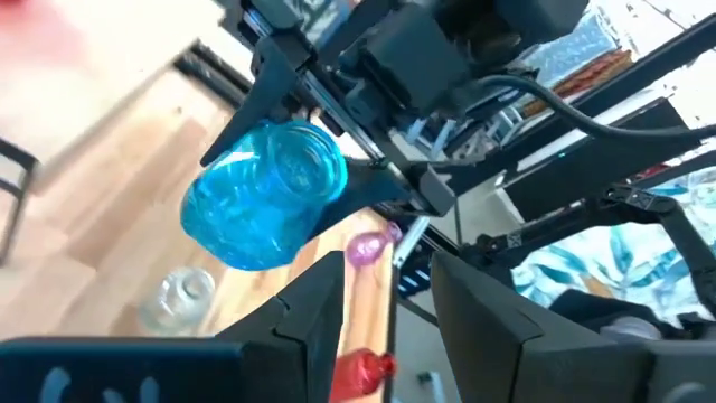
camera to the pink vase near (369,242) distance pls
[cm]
Approx. 65.7 centimeters.
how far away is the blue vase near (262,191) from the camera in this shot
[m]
Approx. 0.186 meters.
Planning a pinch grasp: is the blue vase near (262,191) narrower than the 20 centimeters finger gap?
Yes.
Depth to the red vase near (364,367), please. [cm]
Approx. 46.5 centimeters.
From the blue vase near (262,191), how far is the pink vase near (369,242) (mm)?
Approx. 481 millimeters.
